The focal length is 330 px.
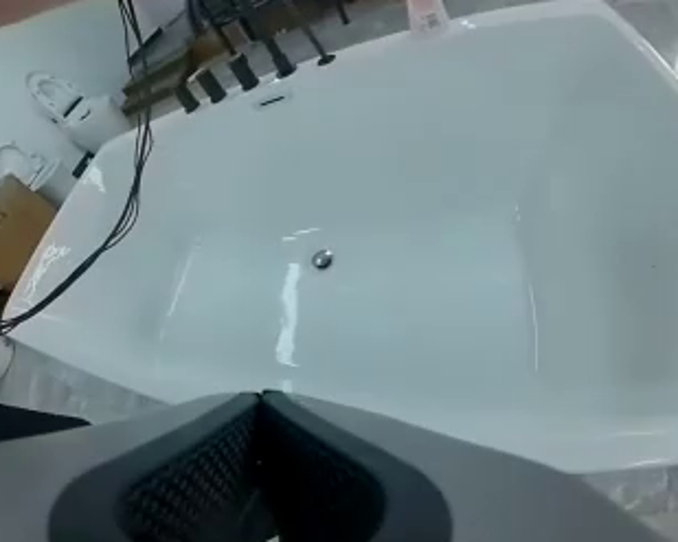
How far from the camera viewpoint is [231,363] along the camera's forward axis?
90.7 centimetres

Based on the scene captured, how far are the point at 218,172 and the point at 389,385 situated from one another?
0.73 meters

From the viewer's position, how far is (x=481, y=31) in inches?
20.82

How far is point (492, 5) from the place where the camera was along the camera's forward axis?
1.52m

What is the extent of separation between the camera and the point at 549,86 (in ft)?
1.89

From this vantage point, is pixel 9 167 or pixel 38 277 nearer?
pixel 38 277

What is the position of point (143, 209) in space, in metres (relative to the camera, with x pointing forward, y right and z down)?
(1.015, -0.678, -0.209)

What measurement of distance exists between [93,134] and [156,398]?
3.01 meters

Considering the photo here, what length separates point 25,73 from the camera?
1781mm

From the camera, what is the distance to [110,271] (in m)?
0.93

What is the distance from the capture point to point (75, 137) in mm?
2262

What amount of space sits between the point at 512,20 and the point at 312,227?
724mm

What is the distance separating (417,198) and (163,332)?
0.92 m

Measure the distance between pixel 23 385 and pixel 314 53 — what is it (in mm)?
2712

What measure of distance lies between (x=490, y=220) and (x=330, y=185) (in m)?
0.42

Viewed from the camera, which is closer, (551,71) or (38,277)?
(551,71)

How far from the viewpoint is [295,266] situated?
98.7 cm

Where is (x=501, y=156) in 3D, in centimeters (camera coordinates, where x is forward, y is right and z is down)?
(72.5, 38.1, -25.1)

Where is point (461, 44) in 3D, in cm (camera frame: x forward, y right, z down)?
(55.6, 25.5, -42.3)

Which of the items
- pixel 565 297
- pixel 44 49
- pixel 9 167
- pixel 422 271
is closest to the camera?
pixel 565 297

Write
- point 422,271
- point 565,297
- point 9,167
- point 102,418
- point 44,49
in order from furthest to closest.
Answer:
1. point 44,49
2. point 9,167
3. point 102,418
4. point 422,271
5. point 565,297

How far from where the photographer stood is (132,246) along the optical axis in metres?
1.00
